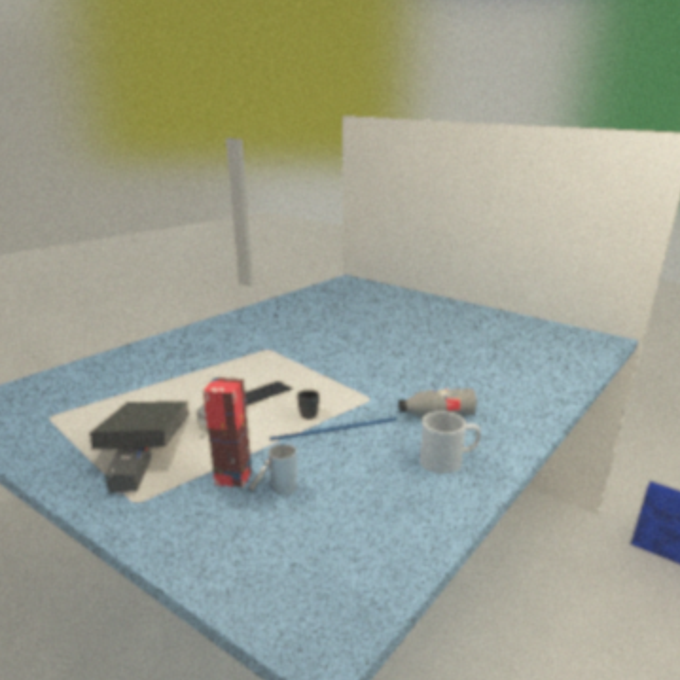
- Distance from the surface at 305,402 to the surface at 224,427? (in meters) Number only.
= 0.256
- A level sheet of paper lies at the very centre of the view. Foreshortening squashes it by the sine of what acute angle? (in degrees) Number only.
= 22
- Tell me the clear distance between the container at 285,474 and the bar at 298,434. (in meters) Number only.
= 0.133
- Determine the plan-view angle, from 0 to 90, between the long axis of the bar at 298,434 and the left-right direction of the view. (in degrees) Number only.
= 16
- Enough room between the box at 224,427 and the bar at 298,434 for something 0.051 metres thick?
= Yes.
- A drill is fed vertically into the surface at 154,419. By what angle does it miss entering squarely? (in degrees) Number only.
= 13
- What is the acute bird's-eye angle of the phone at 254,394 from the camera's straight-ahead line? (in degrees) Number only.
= 50
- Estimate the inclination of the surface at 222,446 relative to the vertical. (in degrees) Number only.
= 0
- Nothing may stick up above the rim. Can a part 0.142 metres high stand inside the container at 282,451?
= No.
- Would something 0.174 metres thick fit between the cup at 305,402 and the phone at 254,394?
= No.
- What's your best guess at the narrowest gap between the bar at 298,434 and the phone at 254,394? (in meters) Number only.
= 0.127
